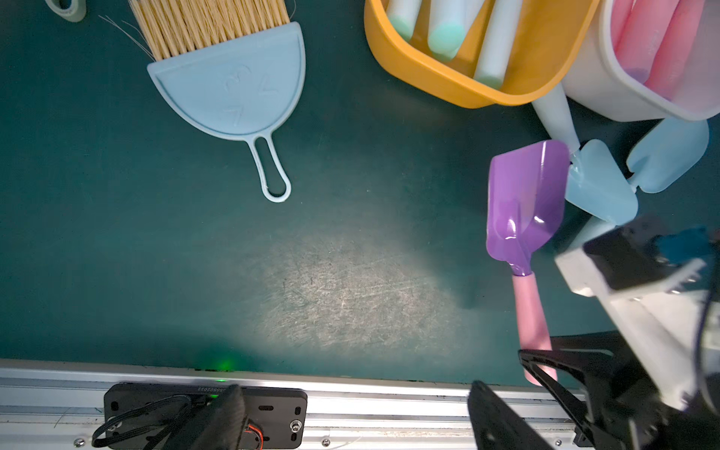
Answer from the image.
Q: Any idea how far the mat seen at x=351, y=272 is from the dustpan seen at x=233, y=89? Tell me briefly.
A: Roughly 189 mm.
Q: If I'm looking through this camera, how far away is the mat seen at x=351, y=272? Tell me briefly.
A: 270 mm from the camera.
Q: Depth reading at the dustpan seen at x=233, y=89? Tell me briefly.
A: Estimated at 207 mm.
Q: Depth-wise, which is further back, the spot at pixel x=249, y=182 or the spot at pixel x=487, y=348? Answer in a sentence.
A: The spot at pixel x=487, y=348 is deeper.
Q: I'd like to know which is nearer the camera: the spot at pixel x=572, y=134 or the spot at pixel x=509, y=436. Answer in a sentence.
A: The closer one is the spot at pixel x=509, y=436.
